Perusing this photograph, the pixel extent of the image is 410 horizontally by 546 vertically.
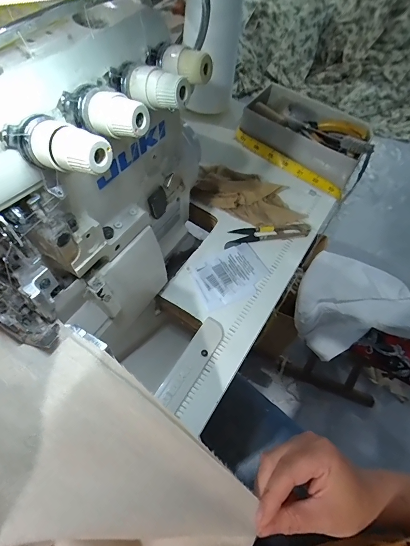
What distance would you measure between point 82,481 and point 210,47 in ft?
1.624

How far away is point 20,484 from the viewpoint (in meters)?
0.174

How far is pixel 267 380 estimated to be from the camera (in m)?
1.086

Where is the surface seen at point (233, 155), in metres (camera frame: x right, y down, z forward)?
(0.044, -0.183, 0.501)

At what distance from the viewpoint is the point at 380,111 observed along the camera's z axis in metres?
1.928

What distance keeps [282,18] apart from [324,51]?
302mm

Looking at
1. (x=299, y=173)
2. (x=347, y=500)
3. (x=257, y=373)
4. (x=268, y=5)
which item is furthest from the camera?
(x=268, y=5)

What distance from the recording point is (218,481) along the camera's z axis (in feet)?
0.797

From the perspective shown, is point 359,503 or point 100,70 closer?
point 100,70

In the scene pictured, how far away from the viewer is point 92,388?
8.09 inches

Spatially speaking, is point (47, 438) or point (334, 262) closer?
point (47, 438)

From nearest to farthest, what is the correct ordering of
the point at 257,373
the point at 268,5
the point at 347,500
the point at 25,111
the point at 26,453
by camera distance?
the point at 25,111
the point at 26,453
the point at 347,500
the point at 257,373
the point at 268,5

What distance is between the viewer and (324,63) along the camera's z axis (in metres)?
1.919

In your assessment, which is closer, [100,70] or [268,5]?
[100,70]

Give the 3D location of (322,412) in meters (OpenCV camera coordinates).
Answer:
(0.386, 0.457, 1.059)

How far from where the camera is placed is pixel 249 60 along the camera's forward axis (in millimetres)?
1843

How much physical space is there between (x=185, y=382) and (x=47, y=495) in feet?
0.464

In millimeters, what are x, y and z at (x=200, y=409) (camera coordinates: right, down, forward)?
(-4, 123, 289)

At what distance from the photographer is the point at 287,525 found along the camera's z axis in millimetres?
261

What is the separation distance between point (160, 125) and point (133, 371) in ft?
0.969

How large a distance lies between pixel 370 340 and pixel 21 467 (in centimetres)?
88.0

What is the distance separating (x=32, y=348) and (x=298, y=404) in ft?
3.317

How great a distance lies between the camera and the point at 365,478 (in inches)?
11.51
